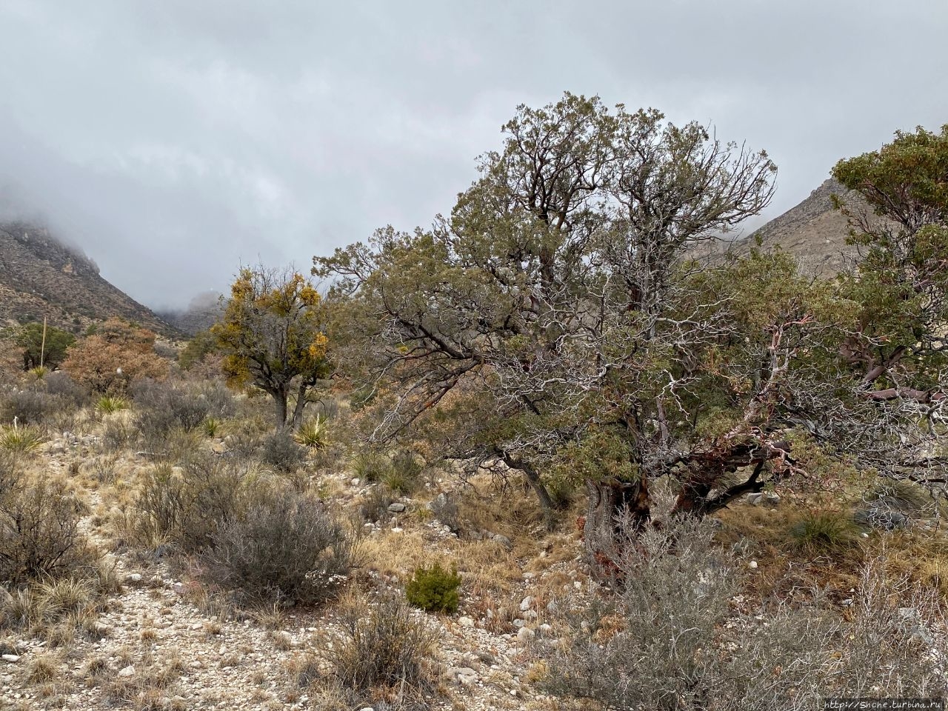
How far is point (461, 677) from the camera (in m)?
4.25
